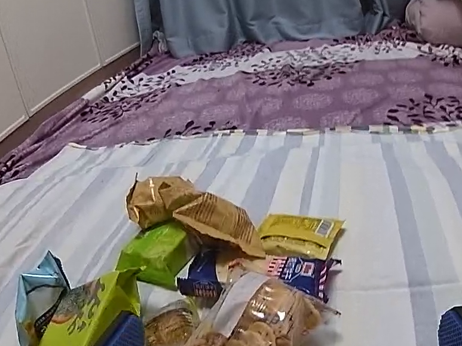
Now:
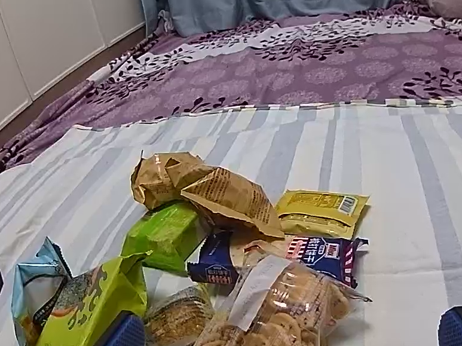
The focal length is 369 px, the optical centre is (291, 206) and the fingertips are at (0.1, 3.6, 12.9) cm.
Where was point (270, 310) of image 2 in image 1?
[249, 319]
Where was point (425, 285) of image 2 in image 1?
[392, 301]
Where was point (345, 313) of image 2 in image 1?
[317, 324]
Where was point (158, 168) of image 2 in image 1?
[151, 190]
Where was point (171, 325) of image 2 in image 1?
[162, 333]
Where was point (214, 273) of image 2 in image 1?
[201, 288]
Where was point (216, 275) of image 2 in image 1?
[203, 289]
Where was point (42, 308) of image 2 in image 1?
[42, 316]
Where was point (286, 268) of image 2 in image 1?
[264, 282]
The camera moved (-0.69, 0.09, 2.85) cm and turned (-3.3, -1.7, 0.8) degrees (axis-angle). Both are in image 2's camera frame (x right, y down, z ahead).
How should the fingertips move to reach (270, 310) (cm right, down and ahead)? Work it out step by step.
In image 1: (249, 319)
Lens distortion: too large to triangulate
Depth by eye ≈ 18.6 cm
Right of the camera ≈ -1.1 cm
Down from the camera ≈ 5.4 cm
From the fingertips = (right, down, depth) − fingertips = (-1.1, 5.4, 18.6) − (0.1, 3.6, 12.9) = (-1.2, 1.8, 5.7) cm
Between the fingers? no
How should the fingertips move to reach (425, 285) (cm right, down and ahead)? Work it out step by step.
In image 1: (392, 301)
Lens distortion: too large to triangulate
Depth by eye ≈ 23.5 cm
Right of the camera ≈ 9.1 cm
Down from the camera ≈ 5.3 cm
From the fingertips = (right, down, depth) − fingertips = (9.1, 5.3, 23.5) − (0.1, 3.6, 12.9) = (9.0, 1.7, 10.6) cm
Between the fingers? no
